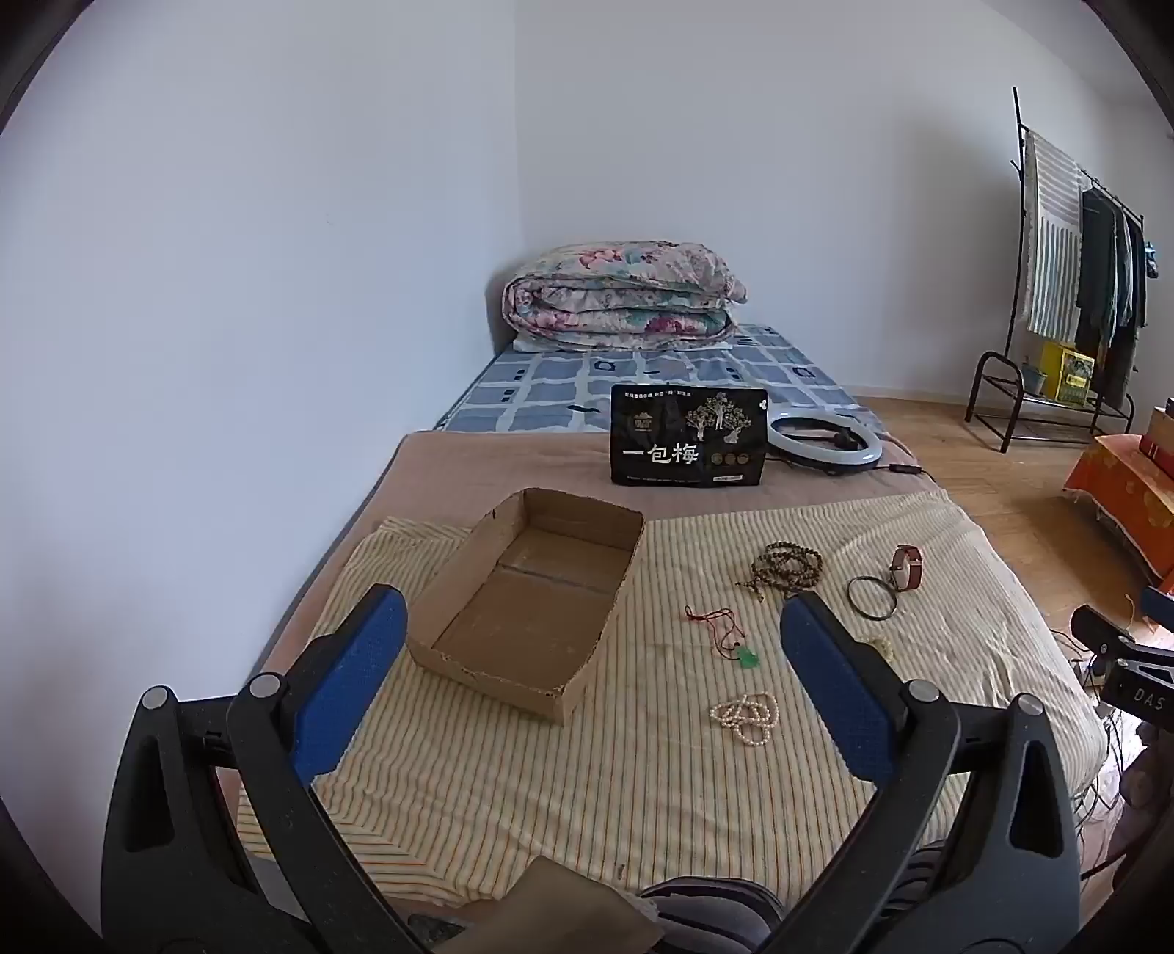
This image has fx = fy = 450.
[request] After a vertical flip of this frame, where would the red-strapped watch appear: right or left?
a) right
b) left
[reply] a)
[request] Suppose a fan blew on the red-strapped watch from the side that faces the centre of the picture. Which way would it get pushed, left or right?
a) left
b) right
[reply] b)
